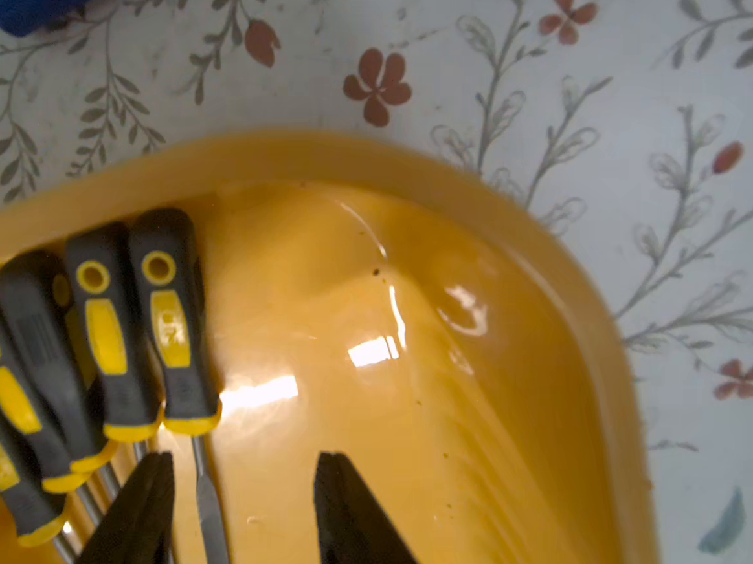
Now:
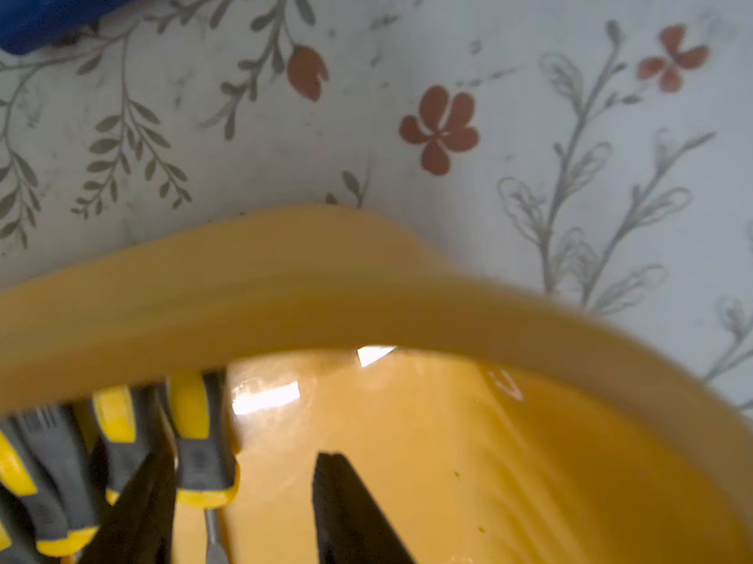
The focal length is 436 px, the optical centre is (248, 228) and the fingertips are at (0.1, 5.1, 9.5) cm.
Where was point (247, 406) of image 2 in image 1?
[227, 346]
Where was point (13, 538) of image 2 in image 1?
[21, 475]
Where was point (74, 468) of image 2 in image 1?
[74, 400]
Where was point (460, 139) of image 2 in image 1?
[395, 94]
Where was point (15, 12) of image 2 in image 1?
out of view
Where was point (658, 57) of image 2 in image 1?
[555, 15]
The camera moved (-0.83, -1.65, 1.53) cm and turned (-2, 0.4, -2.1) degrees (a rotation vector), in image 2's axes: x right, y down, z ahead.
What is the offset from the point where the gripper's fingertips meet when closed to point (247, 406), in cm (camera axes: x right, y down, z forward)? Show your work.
In image 1: (227, 346)
Lens distortion: small
Corrected for the turn = (227, 346) rotated by (2, -0.4, 2.1) degrees = (220, 329)
Disparity in y = 329 - 406 = -77 px
Pixels from centre = 329 - 228 = 101 px
Depth = (focal length * move down - pixels from centre * move ahead) / disparity = (436 * (-1.65) - 101 * 1.53) / (-77) = (-719.4 - 154.53) / (-77) = -873.93 / (-77) = 11.3 cm
Right of the camera ~ 0.0 cm
Down from the camera ~ 4.4 cm
From the fingertips = (right, down, depth) - fingertips = (0.0, 4.4, 11.3) - (0.1, 5.1, 9.5) = (-0.1, -0.7, 1.8) cm
Between the fingers? no
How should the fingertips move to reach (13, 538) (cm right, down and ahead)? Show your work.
In image 1: (21, 475)
Lens distortion: small
Corrected for the turn = (21, 475) rotated by (2, -0.4, 2.1) degrees = (13, 448)
Disparity in y = 448 - 538 = -90 px
Pixels from centre = 448 - 228 = 220 px
Depth = (focal length * move down - pixels from centre * move ahead) / disparity = (436 * (-1.65) - 220 * 1.53) / (-90) = (-719.4 - 336.6) / (-90) = -1056 / (-90) = 11.7 cm
Right of the camera ~ -6.3 cm
Down from the camera ~ 7.8 cm
From the fingertips = (right, down, depth) - fingertips = (-6.3, 7.8, 11.7) - (0.1, 5.1, 9.5) = (-6.4, 2.7, 2.2) cm
Between the fingers? no
